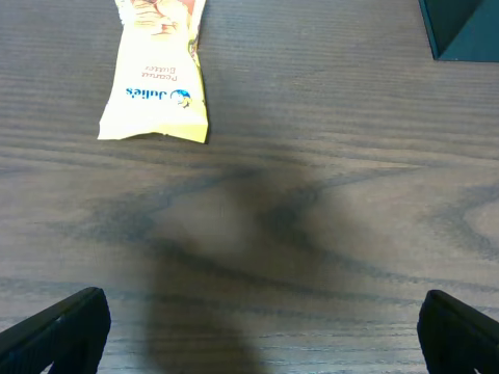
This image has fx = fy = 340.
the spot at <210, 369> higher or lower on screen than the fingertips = lower
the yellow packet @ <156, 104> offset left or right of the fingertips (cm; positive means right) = -6
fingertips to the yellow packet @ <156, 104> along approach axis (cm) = 14
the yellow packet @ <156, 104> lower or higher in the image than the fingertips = higher
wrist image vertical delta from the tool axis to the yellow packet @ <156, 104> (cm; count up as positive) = 3
